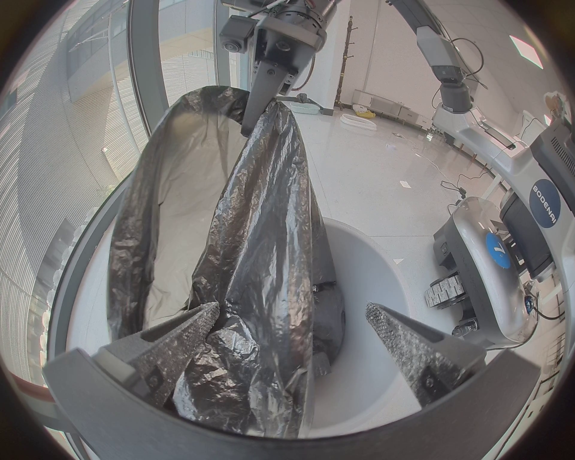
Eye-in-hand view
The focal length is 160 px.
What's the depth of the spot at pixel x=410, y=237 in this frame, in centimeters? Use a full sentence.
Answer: In camera coordinates, the spot at pixel x=410, y=237 has a depth of 52.0 centimeters.
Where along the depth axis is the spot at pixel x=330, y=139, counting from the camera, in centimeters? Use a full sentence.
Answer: The distance from the camera to the spot at pixel x=330, y=139 is 110.8 centimeters.
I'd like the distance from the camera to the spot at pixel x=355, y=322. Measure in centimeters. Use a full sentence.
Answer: The range from the camera to the spot at pixel x=355, y=322 is 21.9 centimeters.
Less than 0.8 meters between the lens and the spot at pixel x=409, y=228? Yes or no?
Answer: Yes.
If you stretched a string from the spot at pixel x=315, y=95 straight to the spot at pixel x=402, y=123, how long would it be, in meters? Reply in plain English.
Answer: Straight-line distance, the spot at pixel x=315, y=95 to the spot at pixel x=402, y=123: 2.096 meters.
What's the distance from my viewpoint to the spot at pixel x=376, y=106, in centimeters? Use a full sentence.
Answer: From the viewpoint of this photo, the spot at pixel x=376, y=106 is 228.7 centimeters away.
